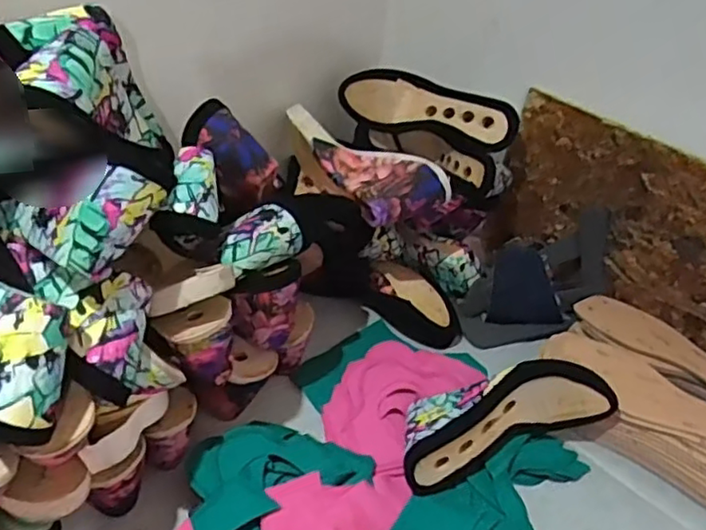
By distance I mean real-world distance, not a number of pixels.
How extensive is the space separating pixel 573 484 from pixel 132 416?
43.7cm

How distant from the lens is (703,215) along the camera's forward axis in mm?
707

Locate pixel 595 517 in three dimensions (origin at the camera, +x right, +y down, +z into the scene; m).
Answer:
(0.240, 0.250, 0.631)

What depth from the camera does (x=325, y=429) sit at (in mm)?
677

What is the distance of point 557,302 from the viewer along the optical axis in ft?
2.64

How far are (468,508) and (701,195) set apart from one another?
42.3cm

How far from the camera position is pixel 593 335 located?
768mm

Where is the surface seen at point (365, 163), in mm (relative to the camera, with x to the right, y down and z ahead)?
(15, -118, 740)

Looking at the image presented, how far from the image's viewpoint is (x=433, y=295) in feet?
2.65

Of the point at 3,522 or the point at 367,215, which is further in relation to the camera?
the point at 367,215

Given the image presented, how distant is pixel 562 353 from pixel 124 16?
58.5 cm

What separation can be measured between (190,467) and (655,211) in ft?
1.92

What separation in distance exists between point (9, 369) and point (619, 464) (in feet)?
1.93

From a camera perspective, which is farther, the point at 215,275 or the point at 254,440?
the point at 254,440

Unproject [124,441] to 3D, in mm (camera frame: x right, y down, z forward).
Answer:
(-187, 144, 520)

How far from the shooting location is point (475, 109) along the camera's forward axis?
31.65 inches

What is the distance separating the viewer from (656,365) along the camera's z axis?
0.72 meters

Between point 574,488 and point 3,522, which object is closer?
point 3,522

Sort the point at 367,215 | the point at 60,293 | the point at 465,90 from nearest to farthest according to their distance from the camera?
the point at 60,293
the point at 367,215
the point at 465,90

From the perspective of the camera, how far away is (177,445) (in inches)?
23.33

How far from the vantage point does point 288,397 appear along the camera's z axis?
2.342 feet

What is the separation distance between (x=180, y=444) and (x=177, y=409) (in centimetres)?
3.6

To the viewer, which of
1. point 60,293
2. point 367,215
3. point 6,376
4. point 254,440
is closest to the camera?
point 6,376
